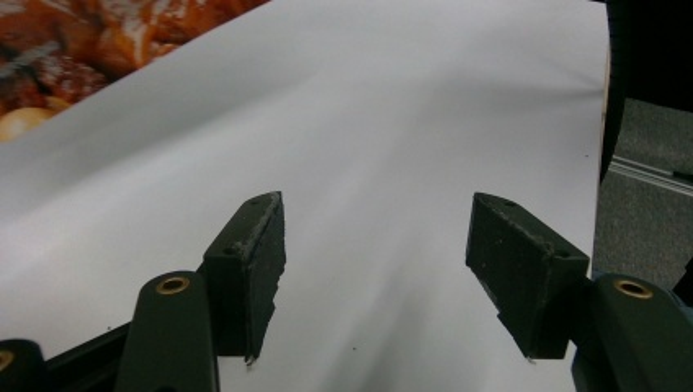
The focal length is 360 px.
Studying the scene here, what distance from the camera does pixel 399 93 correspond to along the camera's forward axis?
10.66 inches

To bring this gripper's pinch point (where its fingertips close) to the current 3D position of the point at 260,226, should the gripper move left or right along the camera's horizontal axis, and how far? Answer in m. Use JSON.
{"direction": "left", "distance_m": 0.029}

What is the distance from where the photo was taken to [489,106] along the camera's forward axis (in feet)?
0.855

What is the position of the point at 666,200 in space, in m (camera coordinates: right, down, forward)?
(0.966, 0.011, 1.065)

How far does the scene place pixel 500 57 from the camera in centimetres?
31.1

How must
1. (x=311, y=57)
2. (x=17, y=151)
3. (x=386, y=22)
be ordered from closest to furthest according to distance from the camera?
(x=17, y=151), (x=311, y=57), (x=386, y=22)

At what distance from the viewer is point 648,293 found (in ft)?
0.213

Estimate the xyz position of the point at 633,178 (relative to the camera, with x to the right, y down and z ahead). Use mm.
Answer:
(916, -56, 1124)

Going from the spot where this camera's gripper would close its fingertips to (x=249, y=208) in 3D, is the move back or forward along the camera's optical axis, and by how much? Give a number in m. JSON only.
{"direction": "back", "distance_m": 0.023}

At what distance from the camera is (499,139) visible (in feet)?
0.769

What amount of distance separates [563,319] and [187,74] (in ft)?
0.993

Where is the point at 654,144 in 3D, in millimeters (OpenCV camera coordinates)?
(1082, -182, 1236)

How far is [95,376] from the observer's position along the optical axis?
6.1 cm

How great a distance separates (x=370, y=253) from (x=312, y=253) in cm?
2.8

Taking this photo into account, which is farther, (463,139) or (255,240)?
(463,139)

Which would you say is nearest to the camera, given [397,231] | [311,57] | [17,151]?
[397,231]

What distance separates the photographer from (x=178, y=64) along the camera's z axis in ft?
0.974

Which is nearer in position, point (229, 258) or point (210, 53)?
point (229, 258)

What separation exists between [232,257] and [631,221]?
1.266 metres

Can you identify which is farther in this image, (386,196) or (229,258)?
(386,196)

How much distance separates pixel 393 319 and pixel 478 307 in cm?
3.9

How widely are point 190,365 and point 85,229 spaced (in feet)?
0.572

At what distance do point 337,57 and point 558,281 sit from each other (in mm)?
278

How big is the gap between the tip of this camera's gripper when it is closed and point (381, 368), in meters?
0.066

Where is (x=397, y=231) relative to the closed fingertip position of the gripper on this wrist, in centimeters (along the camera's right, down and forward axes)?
(1.7, 1.1, 7.2)

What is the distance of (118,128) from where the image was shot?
0.239 metres

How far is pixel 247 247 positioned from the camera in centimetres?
7.2
